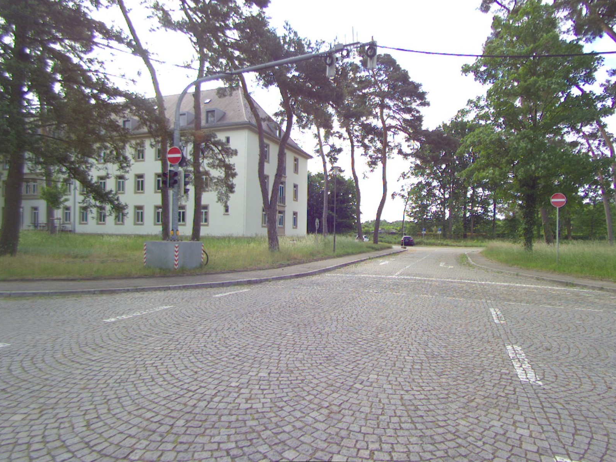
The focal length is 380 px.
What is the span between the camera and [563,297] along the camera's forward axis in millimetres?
9493

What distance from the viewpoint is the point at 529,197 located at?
21428 millimetres

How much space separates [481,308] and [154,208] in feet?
136

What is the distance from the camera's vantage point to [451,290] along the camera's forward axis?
1004 cm

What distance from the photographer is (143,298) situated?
8225 millimetres

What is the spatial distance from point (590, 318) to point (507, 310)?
54.7 inches

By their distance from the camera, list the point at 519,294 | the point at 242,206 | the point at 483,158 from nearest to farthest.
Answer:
the point at 519,294 < the point at 483,158 < the point at 242,206

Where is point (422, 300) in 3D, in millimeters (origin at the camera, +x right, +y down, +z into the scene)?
(2509, 1469, 8254)

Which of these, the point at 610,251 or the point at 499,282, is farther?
the point at 610,251

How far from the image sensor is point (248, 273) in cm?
1310

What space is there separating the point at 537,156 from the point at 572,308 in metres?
13.0

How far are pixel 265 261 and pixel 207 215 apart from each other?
2623cm

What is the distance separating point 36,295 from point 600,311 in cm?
1223

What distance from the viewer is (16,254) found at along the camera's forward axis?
14313 mm

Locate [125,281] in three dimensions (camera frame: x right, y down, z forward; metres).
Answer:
(-5.05, 1.34, 10.56)

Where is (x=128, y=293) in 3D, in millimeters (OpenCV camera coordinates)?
(-4211, 1402, 8956)

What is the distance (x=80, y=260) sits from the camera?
567 inches

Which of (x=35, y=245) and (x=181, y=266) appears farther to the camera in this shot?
(x=35, y=245)

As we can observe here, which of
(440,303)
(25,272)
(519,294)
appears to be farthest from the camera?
(25,272)

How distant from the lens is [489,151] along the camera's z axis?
864 inches

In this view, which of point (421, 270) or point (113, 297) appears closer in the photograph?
point (113, 297)

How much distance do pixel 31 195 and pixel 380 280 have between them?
5502cm

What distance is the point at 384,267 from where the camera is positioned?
1626 centimetres
